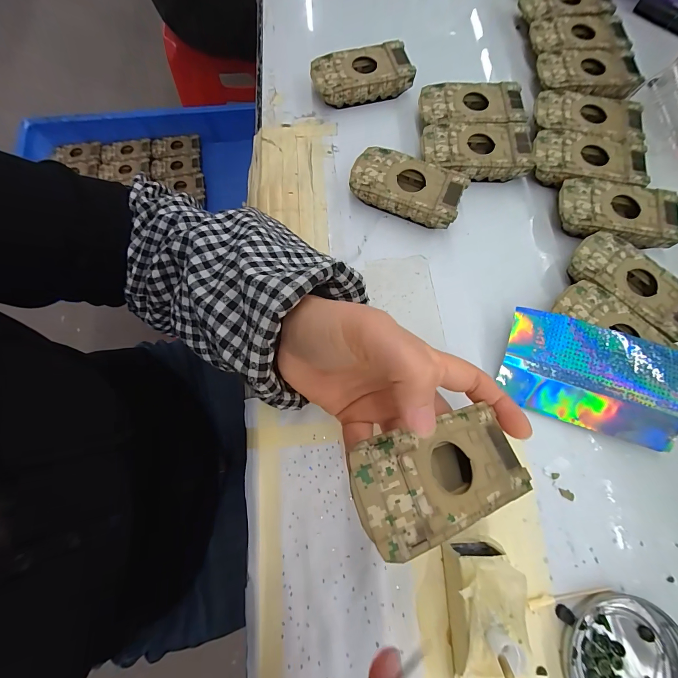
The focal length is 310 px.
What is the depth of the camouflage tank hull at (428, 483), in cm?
15.7
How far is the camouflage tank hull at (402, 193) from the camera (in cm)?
28.1
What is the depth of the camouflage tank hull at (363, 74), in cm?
31.7
